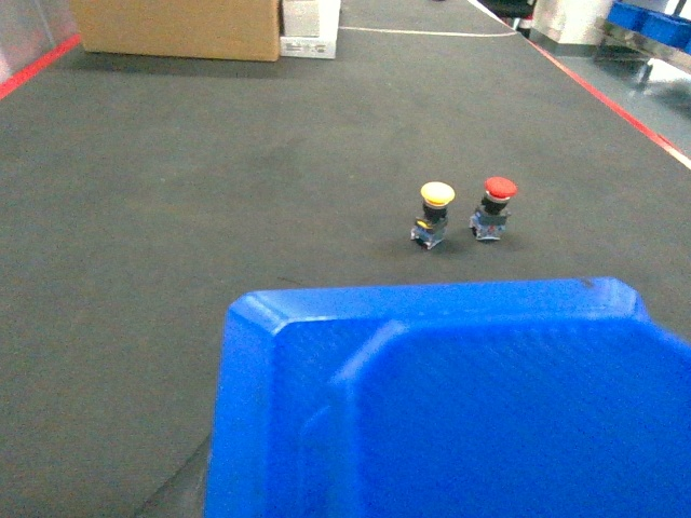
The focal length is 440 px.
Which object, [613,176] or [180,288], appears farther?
[613,176]

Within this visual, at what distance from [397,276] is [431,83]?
695mm

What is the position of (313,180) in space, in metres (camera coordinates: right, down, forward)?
(-0.065, -0.136, 0.675)

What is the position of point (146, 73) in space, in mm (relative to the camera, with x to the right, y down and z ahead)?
(-466, -434, 966)

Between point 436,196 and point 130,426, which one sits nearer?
point 130,426

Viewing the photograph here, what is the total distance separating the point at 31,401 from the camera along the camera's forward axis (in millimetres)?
378

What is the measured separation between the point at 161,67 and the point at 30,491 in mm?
950

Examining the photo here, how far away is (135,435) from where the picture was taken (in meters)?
0.36

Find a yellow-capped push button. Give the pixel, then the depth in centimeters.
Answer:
(435,213), 52.9 centimeters

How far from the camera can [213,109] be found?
853mm

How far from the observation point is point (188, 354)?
1.398 feet

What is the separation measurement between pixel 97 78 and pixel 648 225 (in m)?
1.09

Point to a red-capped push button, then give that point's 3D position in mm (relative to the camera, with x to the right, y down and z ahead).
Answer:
(493,206), at (174, -78, 550)

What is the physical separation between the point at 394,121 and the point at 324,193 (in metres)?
0.30

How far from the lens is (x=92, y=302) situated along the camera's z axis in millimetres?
466

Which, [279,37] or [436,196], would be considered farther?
[279,37]

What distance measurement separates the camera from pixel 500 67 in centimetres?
115.9

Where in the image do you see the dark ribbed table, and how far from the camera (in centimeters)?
(216, 182), 65.7 centimeters

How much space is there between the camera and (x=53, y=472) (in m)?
0.34

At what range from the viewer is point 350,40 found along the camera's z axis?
125.3cm
